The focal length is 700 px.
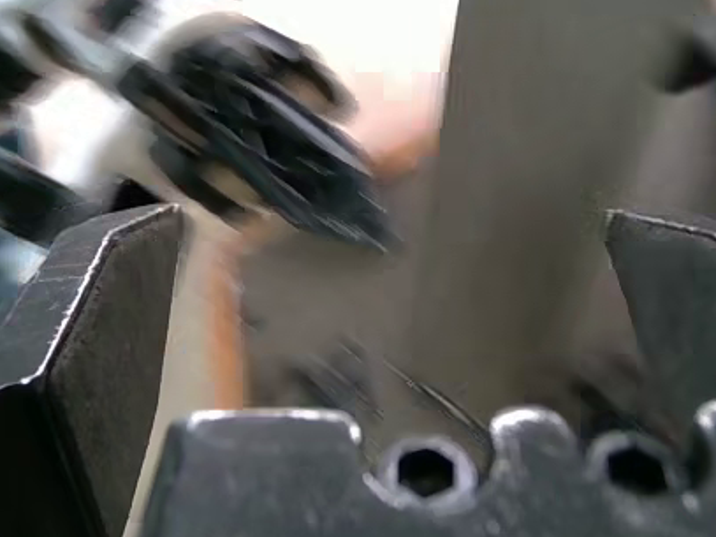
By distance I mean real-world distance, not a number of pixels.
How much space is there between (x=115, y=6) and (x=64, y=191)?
2.53 inches

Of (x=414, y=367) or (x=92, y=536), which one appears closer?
(x=92, y=536)

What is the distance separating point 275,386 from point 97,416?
0.18 m

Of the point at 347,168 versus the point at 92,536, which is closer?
the point at 92,536

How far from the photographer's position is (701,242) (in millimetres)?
79

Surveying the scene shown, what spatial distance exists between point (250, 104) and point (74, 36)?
8.2cm

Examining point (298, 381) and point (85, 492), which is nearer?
point (85, 492)

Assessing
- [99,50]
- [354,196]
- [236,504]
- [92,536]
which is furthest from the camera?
[99,50]

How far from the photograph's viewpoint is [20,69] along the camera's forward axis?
255 mm

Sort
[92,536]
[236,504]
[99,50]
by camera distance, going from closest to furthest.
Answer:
[236,504] < [92,536] < [99,50]

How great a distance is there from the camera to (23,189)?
207 millimetres

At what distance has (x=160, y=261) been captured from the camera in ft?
0.31

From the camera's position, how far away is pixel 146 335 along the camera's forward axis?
8.3 cm

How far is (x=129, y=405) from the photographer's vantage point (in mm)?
76

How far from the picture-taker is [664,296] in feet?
0.29

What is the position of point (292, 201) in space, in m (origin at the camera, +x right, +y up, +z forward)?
(-0.017, 0.017, 0.177)

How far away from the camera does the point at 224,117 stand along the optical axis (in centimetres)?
19.5

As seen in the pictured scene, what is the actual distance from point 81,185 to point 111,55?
0.04 metres

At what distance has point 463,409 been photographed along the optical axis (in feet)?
0.61

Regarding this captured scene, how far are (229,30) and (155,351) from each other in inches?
5.76

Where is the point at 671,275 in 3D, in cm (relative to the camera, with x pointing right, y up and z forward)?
(3.9, -0.1, 8.7)

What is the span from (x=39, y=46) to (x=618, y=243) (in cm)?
22.0

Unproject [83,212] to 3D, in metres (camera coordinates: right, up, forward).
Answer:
(-0.086, 0.018, 0.214)
